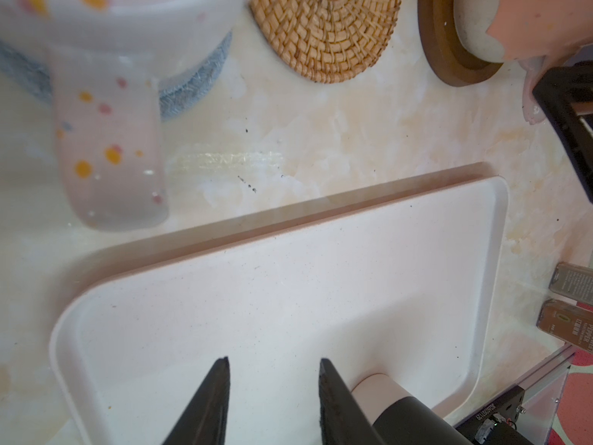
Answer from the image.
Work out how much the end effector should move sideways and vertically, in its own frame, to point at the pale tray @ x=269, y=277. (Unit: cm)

0.3 to the left, 2.1 down

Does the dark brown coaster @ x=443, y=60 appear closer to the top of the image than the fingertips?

yes

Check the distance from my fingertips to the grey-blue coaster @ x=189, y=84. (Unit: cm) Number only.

12.6

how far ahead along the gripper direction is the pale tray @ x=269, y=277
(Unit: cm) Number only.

7.9

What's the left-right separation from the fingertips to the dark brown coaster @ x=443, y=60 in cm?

12.2 to the right

